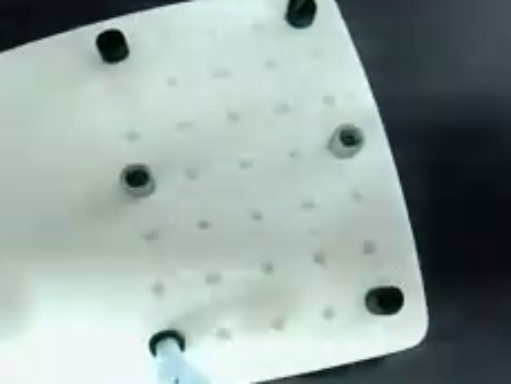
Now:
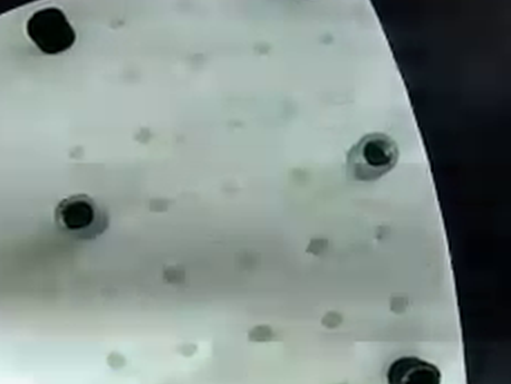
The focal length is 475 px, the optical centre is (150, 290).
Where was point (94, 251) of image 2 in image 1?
[145, 208]
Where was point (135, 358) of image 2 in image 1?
[174, 287]
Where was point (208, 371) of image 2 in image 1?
[230, 298]
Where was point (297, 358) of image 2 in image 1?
[297, 286]
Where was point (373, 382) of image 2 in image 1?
[354, 306]
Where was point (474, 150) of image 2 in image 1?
[427, 139]
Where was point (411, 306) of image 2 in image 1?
[379, 250]
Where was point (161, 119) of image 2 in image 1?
[195, 114]
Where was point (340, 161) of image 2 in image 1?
[324, 145]
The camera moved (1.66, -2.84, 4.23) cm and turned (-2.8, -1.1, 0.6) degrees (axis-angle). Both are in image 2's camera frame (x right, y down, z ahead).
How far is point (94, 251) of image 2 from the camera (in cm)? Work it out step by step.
In image 1: (145, 208)
Lens distortion: small
Corrected for the turn = (145, 208) rotated by (2.8, 1.1, -0.6) degrees = (153, 184)
Parallax in y = 184 − 251 = -67 px
Pixels from centre = 184 − 290 = -106 px
Depth = (focal length × move down − pixels from centre × move ahead) ÷ parallax = (475 × (-2.84) − (-106) × 4.23) ÷ (-67) = (-1349 − (-448.38)) ÷ (-67) = -900.62 ÷ (-67) = 13.4 cm
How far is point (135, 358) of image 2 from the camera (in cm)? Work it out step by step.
In image 1: (174, 287)
Lens distortion: small
Corrected for the turn = (174, 287) rotated by (2.8, 1.1, -0.6) degrees = (183, 263)
Parallax in y = 263 − 358 = -95 px
Pixels from centre = 263 − 290 = -27 px
Depth = (focal length × move down − pixels from centre × move ahead) ÷ parallax = (475 × (-2.84) − (-27) × 4.23) ÷ (-95) = (-1349 − (-114.21)) ÷ (-95) = -1234.79 ÷ (-95) = 13.0 cm
